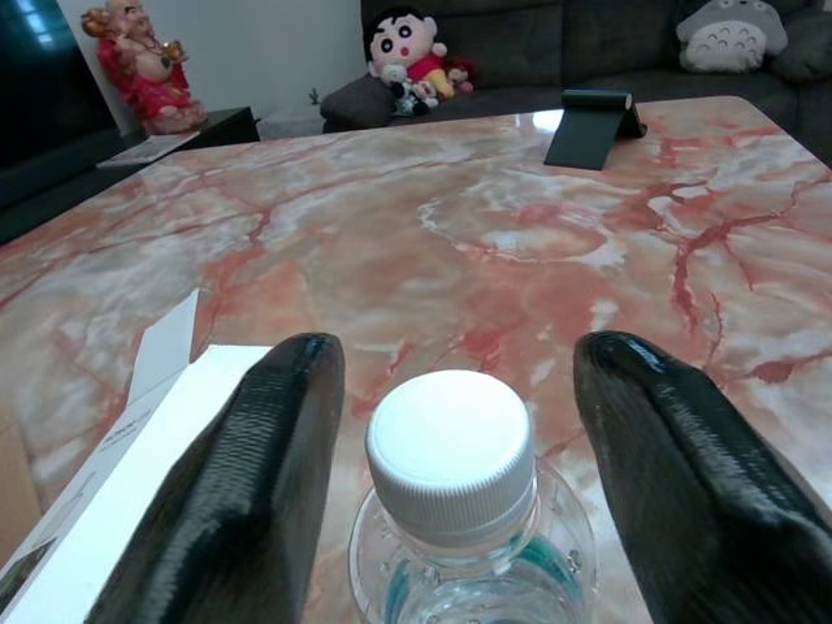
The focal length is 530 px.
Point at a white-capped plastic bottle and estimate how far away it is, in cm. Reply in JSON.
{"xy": [472, 533], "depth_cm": 8.4}
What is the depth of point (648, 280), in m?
0.352
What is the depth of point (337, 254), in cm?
46.2
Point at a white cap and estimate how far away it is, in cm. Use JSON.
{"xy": [449, 436], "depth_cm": 8.5}
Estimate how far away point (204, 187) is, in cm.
69.3
